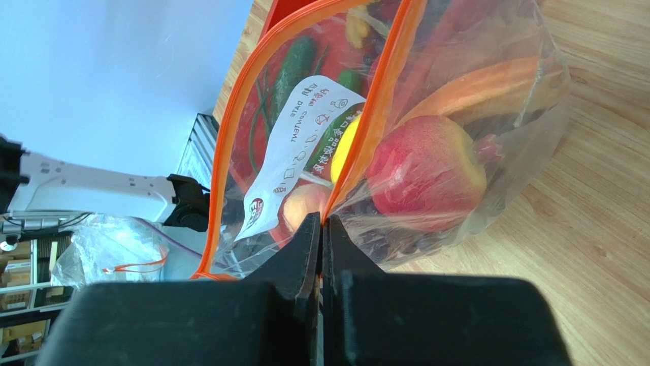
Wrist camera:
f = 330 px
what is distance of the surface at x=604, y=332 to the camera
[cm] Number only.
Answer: 25.8
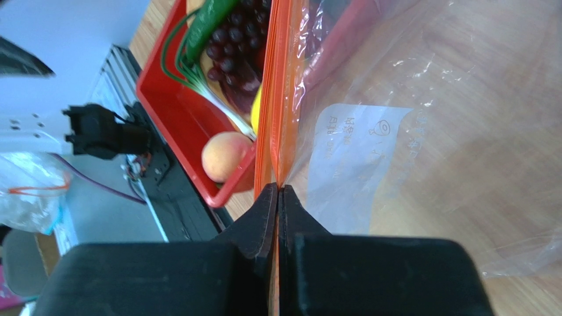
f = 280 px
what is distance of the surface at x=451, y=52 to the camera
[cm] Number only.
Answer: 29.1
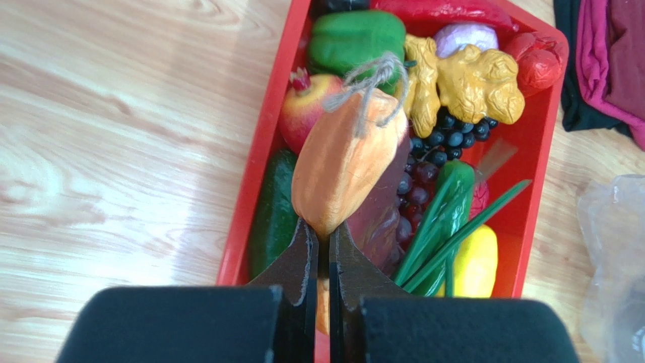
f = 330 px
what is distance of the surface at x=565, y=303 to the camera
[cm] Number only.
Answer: 46.5
